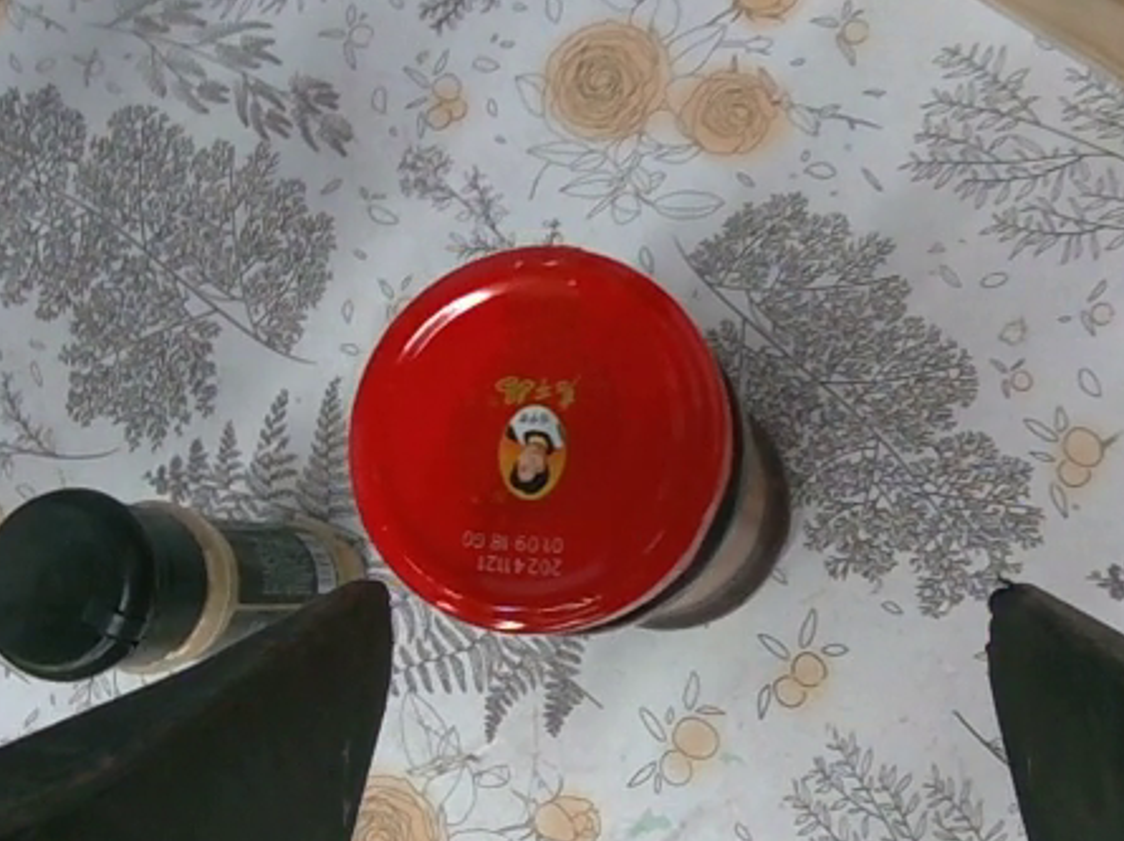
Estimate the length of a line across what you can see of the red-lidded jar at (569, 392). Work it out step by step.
Physical size ~ 6.4 cm
Edges: (569, 248), (569, 632)
Apparent size = 632 - 248 = 384 px
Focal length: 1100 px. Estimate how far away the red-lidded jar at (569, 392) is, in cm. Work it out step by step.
Depth = focal length * physical size / apparent size = 1100 * 6.4 / 384 = 18.3 cm
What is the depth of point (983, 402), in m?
0.302
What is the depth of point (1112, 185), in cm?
30.3
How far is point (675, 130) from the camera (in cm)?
32.9
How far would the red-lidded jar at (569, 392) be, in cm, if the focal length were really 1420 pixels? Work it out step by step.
Depth = focal length * physical size / apparent size = 1420 * 6.4 / 384 = 23.7 cm
